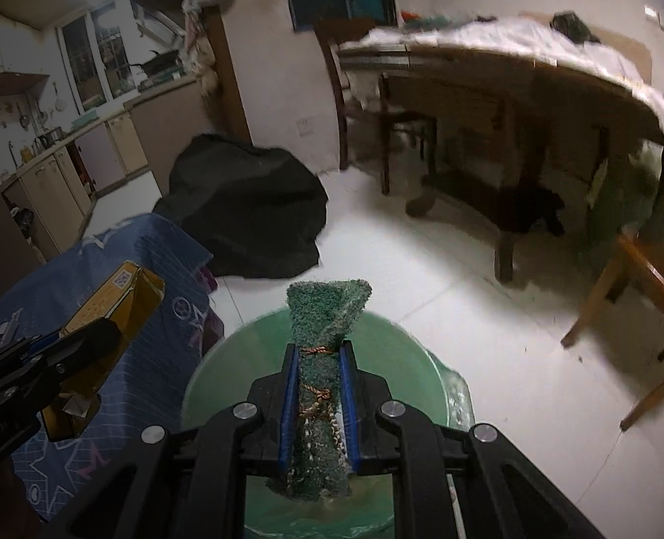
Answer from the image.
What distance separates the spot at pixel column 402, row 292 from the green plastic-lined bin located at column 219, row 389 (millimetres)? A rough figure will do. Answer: 765 mm
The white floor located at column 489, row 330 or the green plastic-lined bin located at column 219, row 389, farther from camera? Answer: The white floor
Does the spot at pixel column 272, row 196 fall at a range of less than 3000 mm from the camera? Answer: Yes
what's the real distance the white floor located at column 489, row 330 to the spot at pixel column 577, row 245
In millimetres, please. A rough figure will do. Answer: 723 mm
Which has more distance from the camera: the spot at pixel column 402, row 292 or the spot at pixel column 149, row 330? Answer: The spot at pixel column 402, row 292
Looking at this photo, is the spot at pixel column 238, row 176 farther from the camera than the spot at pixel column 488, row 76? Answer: Yes
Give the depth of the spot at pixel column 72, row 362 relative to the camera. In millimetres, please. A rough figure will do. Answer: 89 mm
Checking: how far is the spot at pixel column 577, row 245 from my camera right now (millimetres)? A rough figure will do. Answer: 997 mm
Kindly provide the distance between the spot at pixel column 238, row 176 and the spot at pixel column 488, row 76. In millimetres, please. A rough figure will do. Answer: 991 mm
